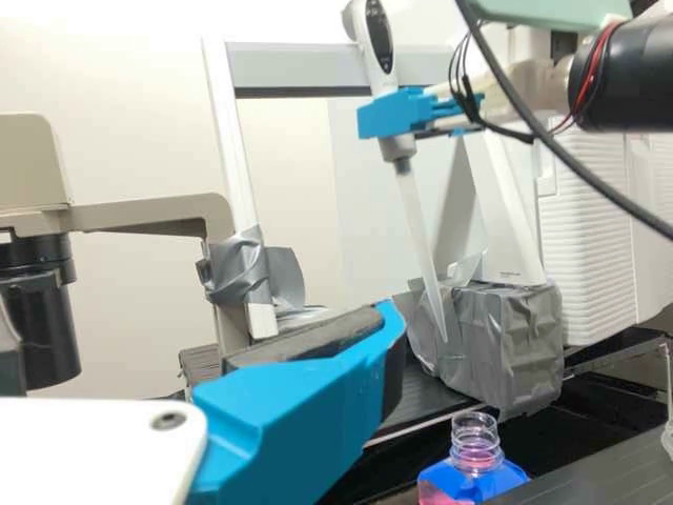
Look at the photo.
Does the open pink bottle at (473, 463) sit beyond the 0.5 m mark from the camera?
No.
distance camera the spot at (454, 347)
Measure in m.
0.50 m.
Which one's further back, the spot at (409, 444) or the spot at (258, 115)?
The spot at (258, 115).
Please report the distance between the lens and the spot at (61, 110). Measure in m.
1.00 m.
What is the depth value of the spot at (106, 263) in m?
1.08 m.
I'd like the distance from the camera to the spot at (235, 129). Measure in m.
0.41 m.
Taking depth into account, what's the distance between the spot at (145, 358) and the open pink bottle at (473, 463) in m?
0.95 m.
